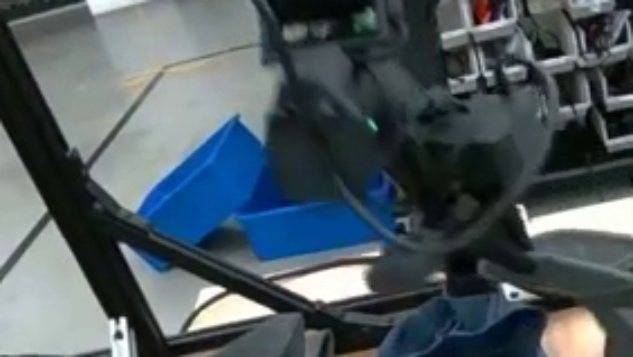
So how far away from us is the point at (443, 120) in this picture?
[A] 95.5 cm
[B] 43.9 cm
[C] 20.1 cm
[D] 207.8 cm

[B]

How far from the camera would you say the point at (631, 333) is?
[A] 6.0 cm
[B] 9.3 cm

[B]

Less than 500 cm between the lens and the point at (37, 317)?
[A] Yes
[B] No

[A]

I need to know if the point at (297, 90) is closer than 20 cm to the camera.
[A] Yes
[B] No

[B]

Say whether the point at (245, 331) sits closer to the lens than the point at (32, 153) does.
[A] No
[B] Yes

[A]

Depth to the point at (299, 185), please.
[A] 58.2 cm
[B] 40.8 cm

[B]

